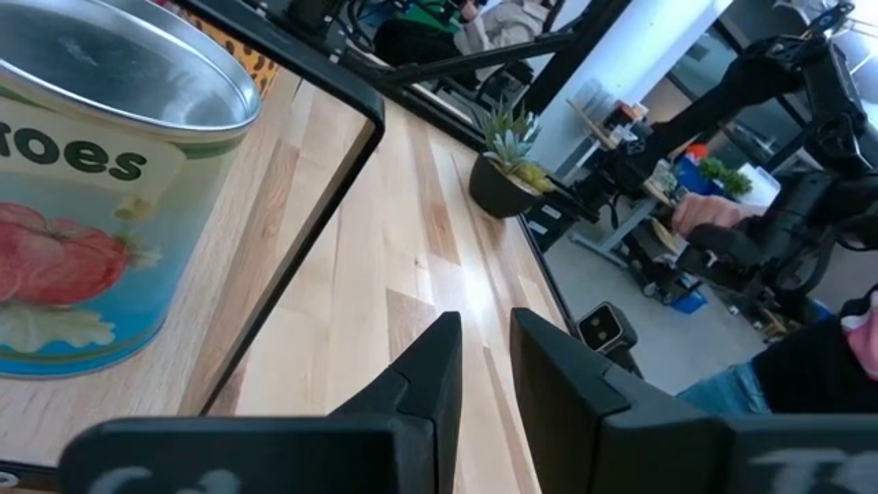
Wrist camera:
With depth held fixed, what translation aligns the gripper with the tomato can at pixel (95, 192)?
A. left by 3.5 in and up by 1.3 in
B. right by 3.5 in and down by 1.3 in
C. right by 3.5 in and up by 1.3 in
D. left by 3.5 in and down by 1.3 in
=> A. left by 3.5 in and up by 1.3 in
